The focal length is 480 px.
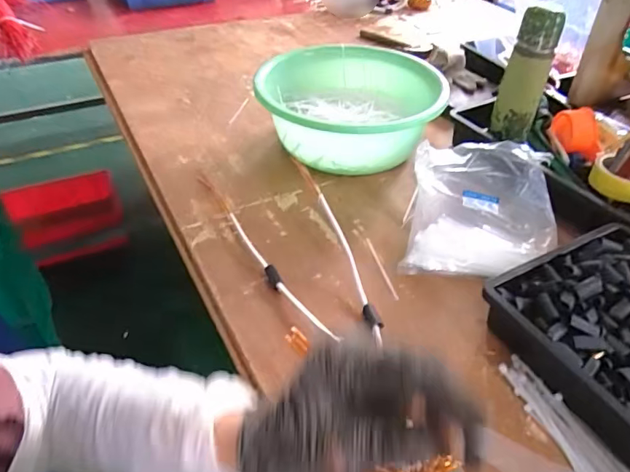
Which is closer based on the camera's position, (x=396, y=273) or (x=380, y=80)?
(x=396, y=273)

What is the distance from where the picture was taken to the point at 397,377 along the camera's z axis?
221mm

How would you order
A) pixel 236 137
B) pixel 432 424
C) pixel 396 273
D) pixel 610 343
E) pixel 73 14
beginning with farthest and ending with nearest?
1. pixel 73 14
2. pixel 236 137
3. pixel 396 273
4. pixel 610 343
5. pixel 432 424

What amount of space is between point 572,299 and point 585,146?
1.392ft

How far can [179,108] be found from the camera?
3.157 feet

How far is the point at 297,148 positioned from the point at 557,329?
47.6 cm

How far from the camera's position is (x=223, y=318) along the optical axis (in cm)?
57.1

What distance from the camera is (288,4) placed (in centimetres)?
152.9

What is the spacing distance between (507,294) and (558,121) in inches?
17.94

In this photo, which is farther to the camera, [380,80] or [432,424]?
[380,80]

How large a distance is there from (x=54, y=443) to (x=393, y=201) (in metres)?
0.521

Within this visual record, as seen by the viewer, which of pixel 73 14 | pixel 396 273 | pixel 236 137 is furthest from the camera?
pixel 73 14

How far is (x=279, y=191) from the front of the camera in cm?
76.3

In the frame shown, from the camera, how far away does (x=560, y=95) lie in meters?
0.891

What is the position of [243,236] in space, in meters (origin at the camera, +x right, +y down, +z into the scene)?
(-0.097, 0.000, 0.678)

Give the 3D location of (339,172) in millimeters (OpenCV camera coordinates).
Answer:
(39, -103, 778)

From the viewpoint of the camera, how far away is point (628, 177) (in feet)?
2.237

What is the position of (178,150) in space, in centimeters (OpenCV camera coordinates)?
(-22.8, -14.4, 83.4)

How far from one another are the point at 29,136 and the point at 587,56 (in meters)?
2.256

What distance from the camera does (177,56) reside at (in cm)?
113.0

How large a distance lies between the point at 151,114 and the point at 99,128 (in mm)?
1566

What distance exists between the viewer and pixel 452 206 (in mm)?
669

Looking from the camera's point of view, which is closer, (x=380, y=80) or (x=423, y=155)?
(x=423, y=155)
